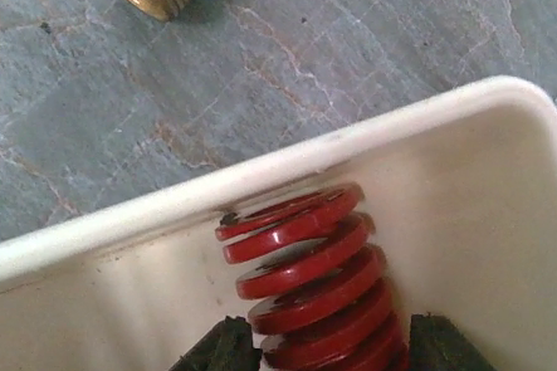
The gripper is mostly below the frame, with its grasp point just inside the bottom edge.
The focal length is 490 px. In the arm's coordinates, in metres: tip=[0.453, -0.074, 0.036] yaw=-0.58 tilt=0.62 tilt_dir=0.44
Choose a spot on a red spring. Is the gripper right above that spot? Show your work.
Red spring: at (335, 347)
Where the gripper would land: (339, 365)
Gap right in the picture: about -0.004 m
Gap up in the picture: about 0.006 m
Picture right, in the arm's axes = (cos(yaw), sin(yaw)) = (cos(-0.58), sin(-0.58)) = (0.836, -0.548)
Picture up, in the arm's axes = (-sin(yaw), cos(yaw)) = (0.548, 0.836)
Move = gap right * picture right + gap up * picture up = -0.004 * (0.836, -0.548) + 0.006 * (0.548, 0.836) = (0.000, 0.007) m
Goal = tip + move = (0.453, -0.074) + (0.000, 0.007) = (0.453, -0.067) m
Length of the move = sqrt(0.000^2 + 0.007^2) = 0.007 m
Lined up (within 0.02 m)? 0.007 < 0.02, so yes
